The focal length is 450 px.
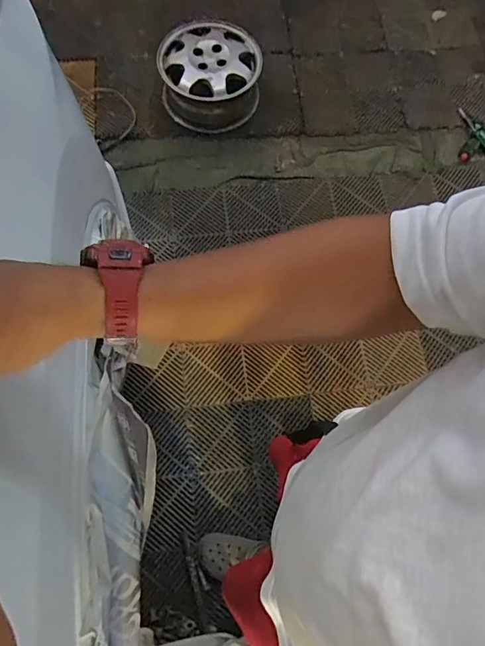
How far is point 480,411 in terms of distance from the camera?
268 millimetres

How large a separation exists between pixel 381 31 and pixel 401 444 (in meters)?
2.221

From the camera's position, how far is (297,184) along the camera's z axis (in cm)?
167.7

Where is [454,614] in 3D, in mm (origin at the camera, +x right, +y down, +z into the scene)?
(110, 151, 234)

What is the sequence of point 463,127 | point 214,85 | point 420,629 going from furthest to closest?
point 463,127, point 214,85, point 420,629

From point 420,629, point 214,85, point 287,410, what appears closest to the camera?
point 420,629

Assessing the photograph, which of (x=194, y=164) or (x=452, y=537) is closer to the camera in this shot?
(x=452, y=537)

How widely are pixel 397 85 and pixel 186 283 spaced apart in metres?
1.816

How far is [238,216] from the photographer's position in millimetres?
1622

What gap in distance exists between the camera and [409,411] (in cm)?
34.5

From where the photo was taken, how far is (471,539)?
0.802 ft

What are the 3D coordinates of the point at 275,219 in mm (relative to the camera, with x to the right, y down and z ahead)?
(121, -374, 1628)

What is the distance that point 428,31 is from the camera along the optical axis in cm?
208.8

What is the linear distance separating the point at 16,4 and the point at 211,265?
2.009 feet

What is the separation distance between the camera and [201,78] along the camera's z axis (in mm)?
1590

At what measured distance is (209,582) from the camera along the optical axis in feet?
4.088

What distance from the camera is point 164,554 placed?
1273 millimetres

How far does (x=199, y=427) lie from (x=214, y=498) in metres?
0.211

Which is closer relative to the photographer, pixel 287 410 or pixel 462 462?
pixel 462 462

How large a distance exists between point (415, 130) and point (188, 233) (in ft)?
3.255

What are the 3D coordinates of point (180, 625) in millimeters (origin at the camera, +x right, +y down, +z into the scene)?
(-166, 808, 1207)

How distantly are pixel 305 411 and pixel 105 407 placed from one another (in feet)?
3.012
